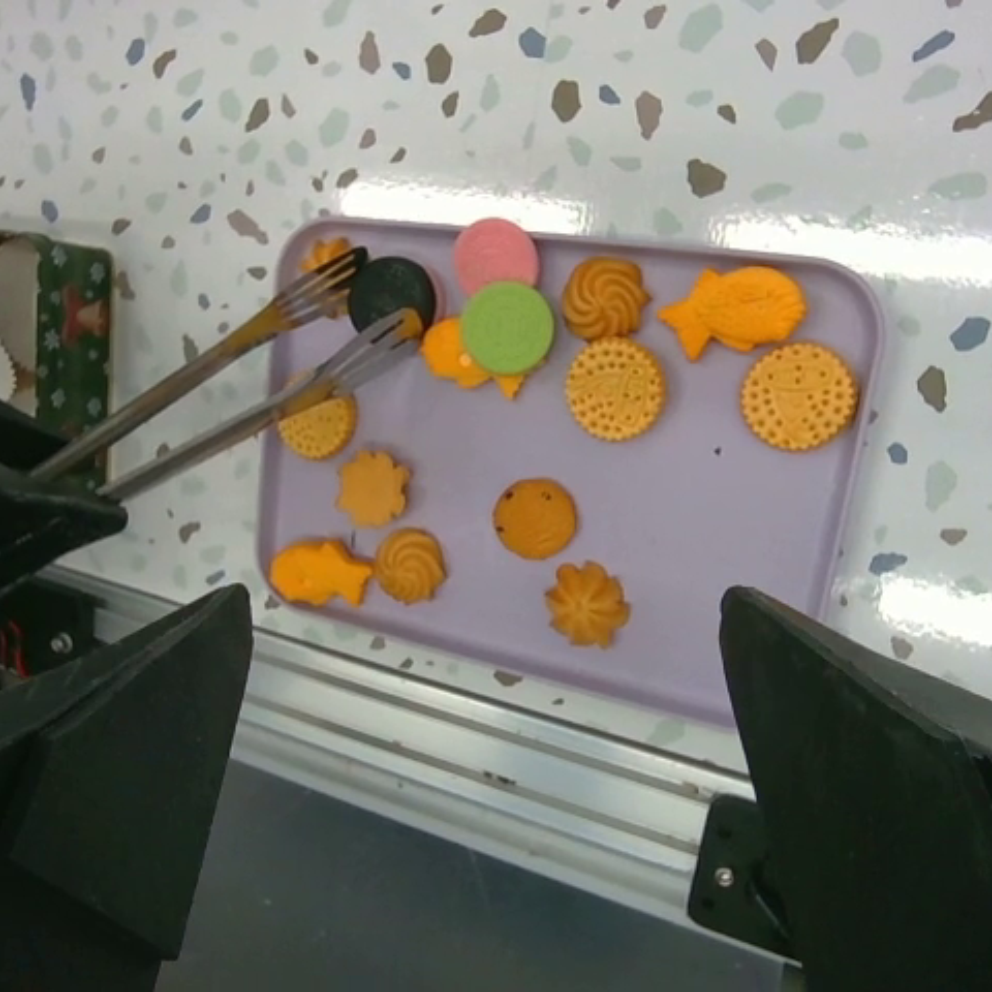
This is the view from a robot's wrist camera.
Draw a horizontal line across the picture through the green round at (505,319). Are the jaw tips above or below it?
Below
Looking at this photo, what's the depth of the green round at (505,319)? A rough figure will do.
386 mm
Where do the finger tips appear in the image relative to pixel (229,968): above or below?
Above
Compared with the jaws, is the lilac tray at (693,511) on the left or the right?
Right
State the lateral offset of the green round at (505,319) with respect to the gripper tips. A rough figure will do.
Right: 7 mm
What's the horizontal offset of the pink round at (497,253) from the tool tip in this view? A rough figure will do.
Right: 3 mm
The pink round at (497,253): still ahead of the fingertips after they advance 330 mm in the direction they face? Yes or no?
No
